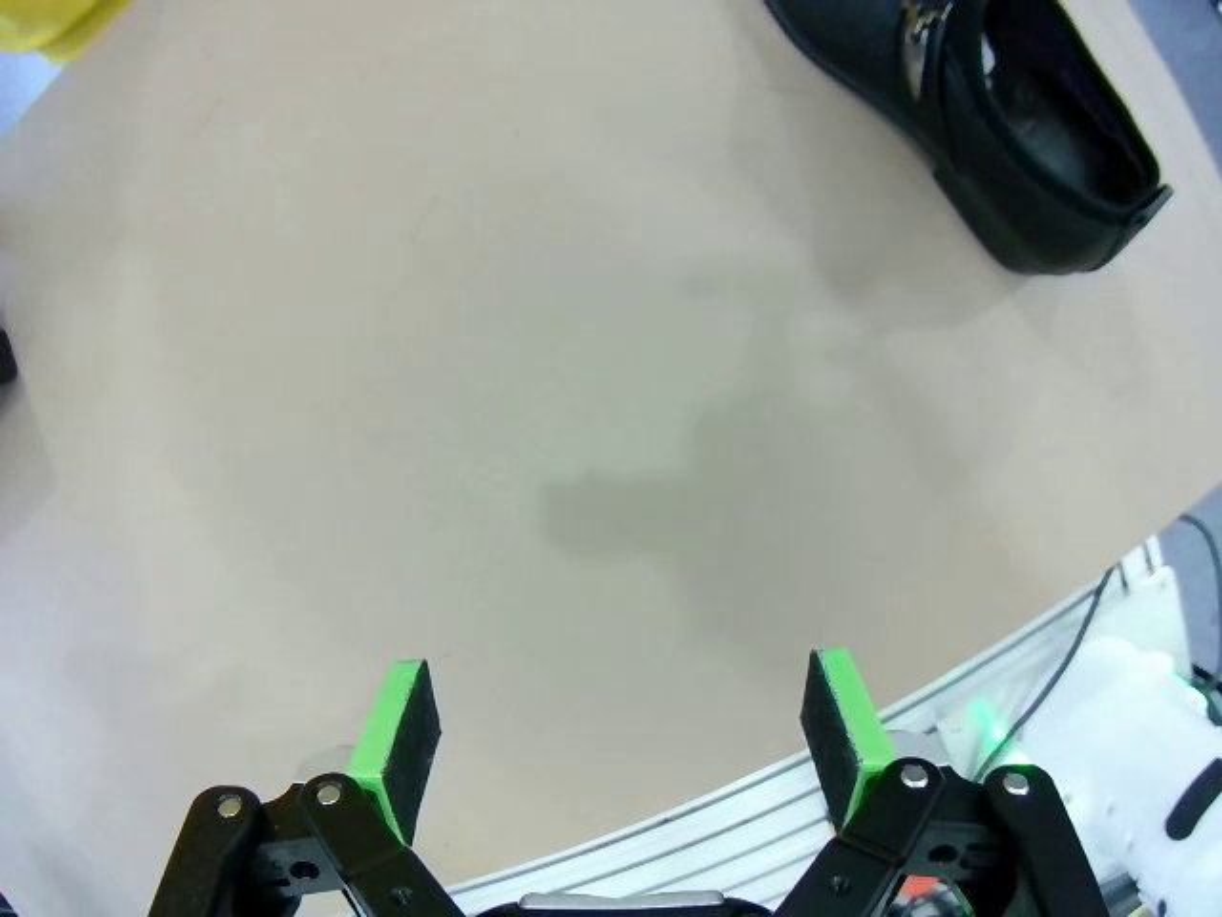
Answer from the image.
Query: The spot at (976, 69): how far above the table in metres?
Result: Around 0.081 m
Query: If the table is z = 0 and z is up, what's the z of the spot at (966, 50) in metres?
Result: Around 0.082 m
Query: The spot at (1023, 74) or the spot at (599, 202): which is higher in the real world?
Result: The spot at (1023, 74)
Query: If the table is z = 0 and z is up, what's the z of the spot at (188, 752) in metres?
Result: Around 0.000 m
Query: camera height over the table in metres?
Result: Around 0.314 m
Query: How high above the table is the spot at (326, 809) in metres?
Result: Around 0.238 m
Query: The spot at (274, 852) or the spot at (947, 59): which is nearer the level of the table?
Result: The spot at (947, 59)
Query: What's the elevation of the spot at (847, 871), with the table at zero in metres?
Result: Around 0.247 m
